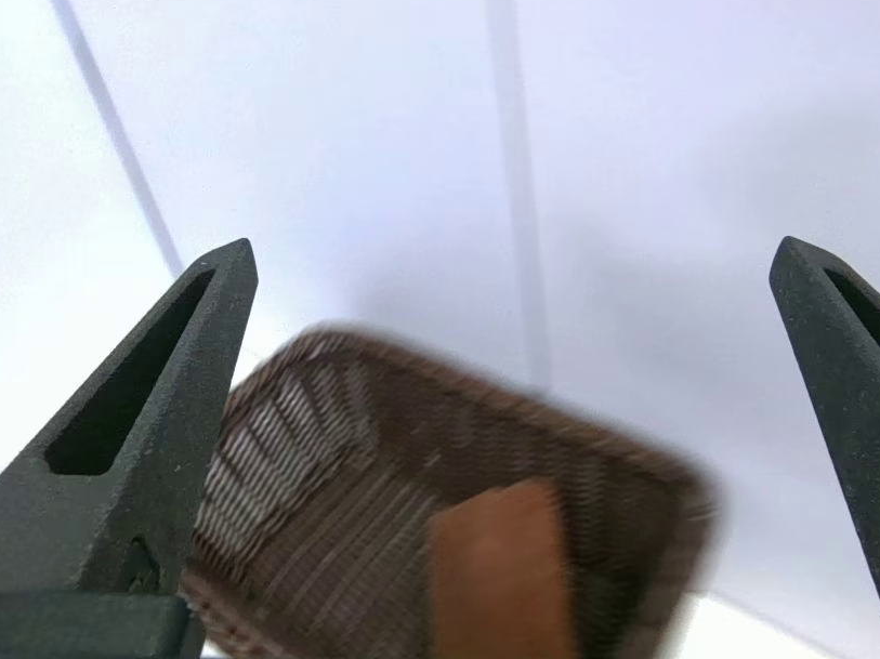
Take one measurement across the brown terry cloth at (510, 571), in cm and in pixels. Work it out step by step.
Actual size ≈ 7.3 cm
Edge pixels: (430, 574), (567, 570)
Apparent size = √((567 - 430)² + (574 - 570)²) = 137 px
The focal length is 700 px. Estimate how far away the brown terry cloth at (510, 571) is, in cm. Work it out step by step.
Depth = focal length · actual size / apparent size = 700 · 7.3 / 137 = 37.3 cm
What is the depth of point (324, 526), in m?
0.488
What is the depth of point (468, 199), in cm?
37.6
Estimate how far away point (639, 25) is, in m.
0.265
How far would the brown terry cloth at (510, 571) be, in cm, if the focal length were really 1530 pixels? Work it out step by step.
Depth = focal length · actual size / apparent size = 1530 · 7.3 / 137 = 81.5 cm
